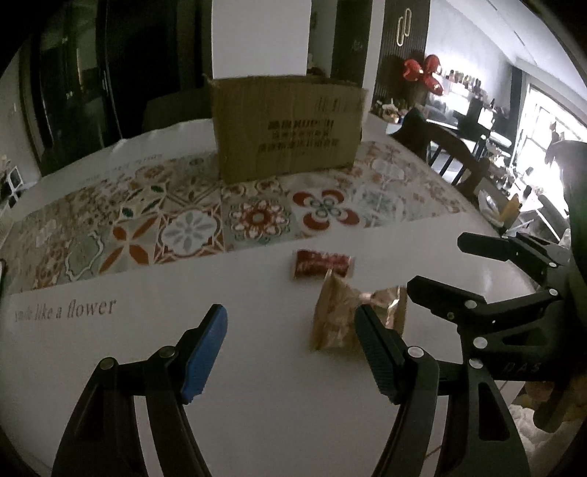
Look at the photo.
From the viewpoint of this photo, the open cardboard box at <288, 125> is 28.0 centimetres away.
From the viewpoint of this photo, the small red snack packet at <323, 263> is 21.1 centimetres away.
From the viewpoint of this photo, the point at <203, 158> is 39.0 centimetres away.
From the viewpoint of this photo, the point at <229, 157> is 28.8 centimetres away.
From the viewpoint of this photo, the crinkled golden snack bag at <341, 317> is 17.2 centimetres away.
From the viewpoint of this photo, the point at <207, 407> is 13.4 centimetres away.
